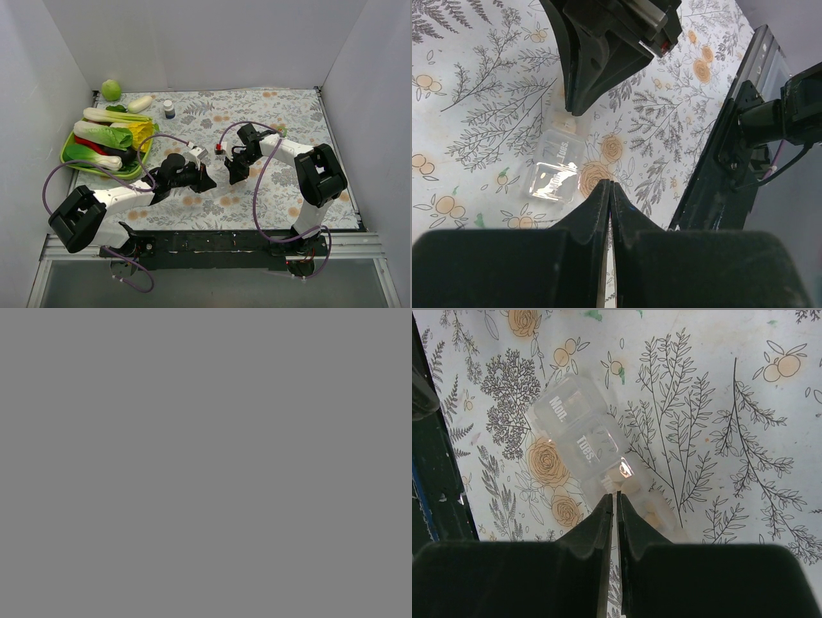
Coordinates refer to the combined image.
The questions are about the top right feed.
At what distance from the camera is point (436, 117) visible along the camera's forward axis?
18.8 centimetres

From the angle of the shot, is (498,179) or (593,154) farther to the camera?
(593,154)

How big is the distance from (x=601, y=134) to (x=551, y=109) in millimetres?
58

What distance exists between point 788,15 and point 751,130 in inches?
12.36

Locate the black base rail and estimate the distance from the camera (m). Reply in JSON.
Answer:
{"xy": [720, 154], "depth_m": 0.368}

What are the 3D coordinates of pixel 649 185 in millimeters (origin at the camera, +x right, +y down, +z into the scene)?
(43, 34, 290)

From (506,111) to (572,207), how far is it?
0.339ft

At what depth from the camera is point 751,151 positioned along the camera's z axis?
417mm

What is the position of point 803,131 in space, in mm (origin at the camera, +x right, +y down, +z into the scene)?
(249, -32, 323)

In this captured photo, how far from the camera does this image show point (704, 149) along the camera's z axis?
0.37 meters

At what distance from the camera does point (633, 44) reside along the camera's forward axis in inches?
5.23

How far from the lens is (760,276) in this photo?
3.0 cm

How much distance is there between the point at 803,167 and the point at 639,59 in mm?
541

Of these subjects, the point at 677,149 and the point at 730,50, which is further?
the point at 730,50

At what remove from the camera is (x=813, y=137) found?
322 millimetres

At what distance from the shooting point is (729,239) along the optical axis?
0.110ft

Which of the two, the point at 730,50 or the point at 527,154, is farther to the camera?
the point at 730,50

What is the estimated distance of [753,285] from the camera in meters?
0.03
